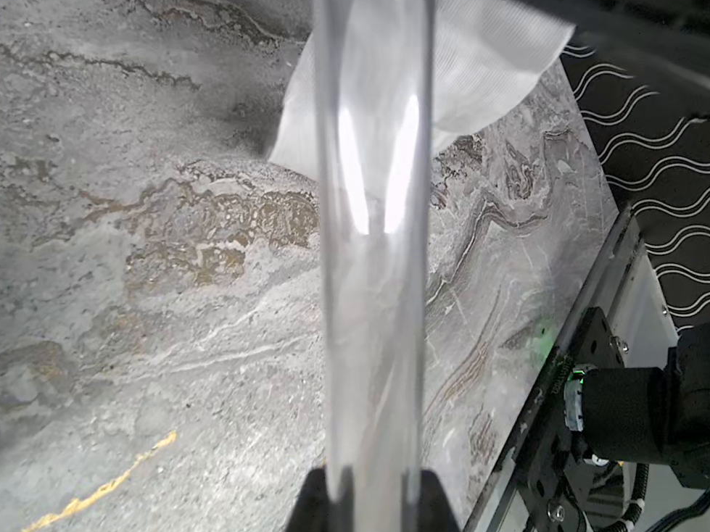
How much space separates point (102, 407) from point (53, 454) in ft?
0.059

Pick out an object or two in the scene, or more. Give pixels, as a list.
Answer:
- clear test tube [370, 153]

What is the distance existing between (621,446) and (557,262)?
0.484ft

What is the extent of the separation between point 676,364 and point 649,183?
1.017ft

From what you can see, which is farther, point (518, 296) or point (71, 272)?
point (518, 296)

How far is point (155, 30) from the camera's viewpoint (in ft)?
0.670

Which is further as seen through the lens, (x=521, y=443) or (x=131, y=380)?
(x=521, y=443)

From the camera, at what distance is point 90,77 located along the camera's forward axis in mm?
185

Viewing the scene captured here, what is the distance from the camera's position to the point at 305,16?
0.265 meters

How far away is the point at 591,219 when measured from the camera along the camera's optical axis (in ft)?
1.617

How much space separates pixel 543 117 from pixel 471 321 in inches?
9.48

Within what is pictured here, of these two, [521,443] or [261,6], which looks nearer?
[261,6]

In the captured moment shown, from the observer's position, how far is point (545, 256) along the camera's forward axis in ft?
1.346

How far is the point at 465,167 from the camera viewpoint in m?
0.348

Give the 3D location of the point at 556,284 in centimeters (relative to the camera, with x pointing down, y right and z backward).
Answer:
(1.4, 17.6, -41.8)

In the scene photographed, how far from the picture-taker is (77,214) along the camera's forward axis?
17.6cm

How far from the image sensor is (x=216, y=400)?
7.88 inches

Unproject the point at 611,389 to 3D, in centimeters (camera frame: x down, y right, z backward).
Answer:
(8.3, 18.7, -35.3)
